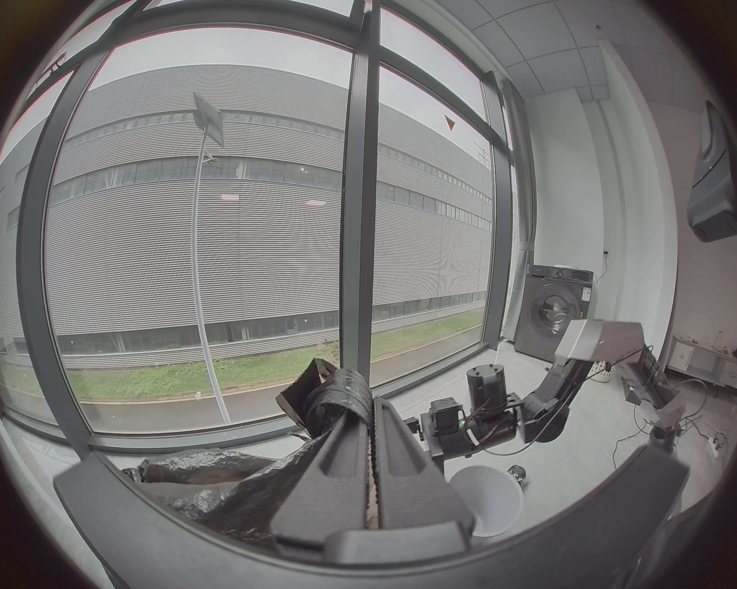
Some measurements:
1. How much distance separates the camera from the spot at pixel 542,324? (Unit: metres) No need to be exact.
1.42
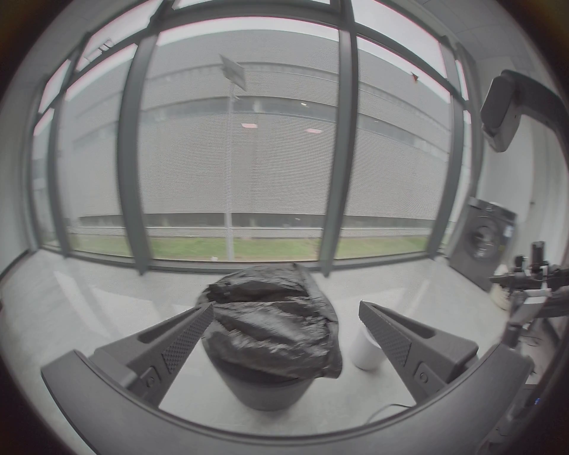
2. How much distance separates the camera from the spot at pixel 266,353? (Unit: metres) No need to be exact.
0.19
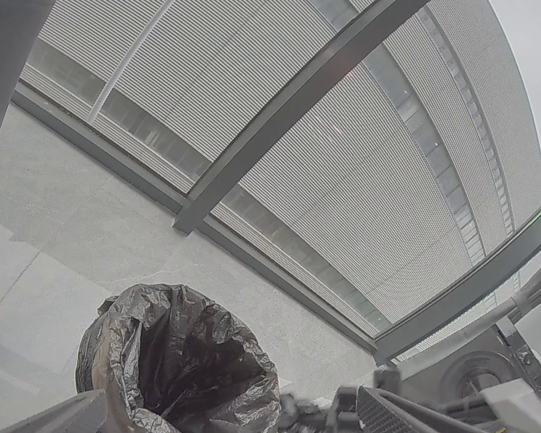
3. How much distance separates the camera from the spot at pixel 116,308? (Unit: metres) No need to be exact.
0.23
